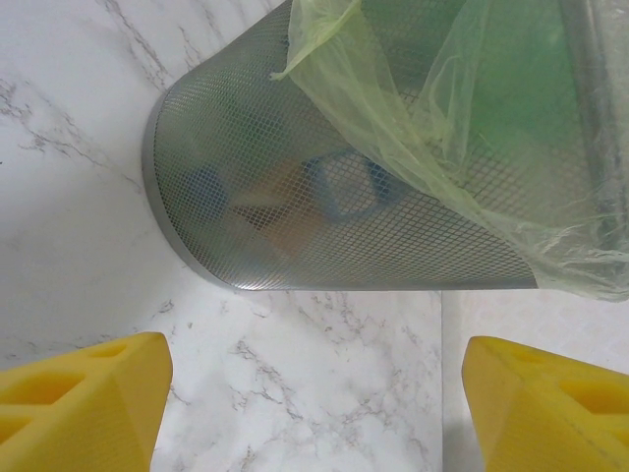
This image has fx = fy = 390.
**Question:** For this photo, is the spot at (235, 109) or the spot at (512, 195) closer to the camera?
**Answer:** the spot at (512, 195)

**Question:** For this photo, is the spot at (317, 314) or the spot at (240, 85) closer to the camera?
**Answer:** the spot at (240, 85)

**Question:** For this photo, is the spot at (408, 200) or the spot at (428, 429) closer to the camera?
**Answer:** the spot at (408, 200)

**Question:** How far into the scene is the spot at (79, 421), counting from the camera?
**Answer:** 0.062 metres

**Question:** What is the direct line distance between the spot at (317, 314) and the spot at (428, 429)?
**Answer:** 0.389 metres

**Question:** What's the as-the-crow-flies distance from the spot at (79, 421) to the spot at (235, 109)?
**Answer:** 0.200 metres

